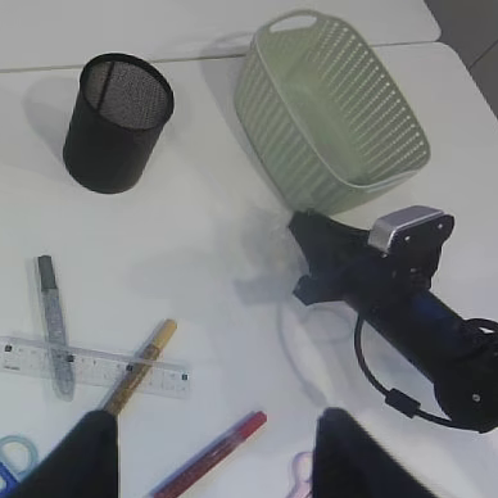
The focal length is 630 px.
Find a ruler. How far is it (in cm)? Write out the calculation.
Location: (18, 356)
Edge pixels: (88, 384), (93, 350)
Apparent size = √((93 − 88)² + (384 − 350)²) = 34 px
Actual size ≈ 2.9 cm
Distance = focal length × actual size ÷ apparent size = 630 × 2.9 ÷ 34 = 53.7 cm
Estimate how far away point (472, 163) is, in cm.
84.1
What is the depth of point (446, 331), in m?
0.484
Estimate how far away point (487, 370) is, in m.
0.460
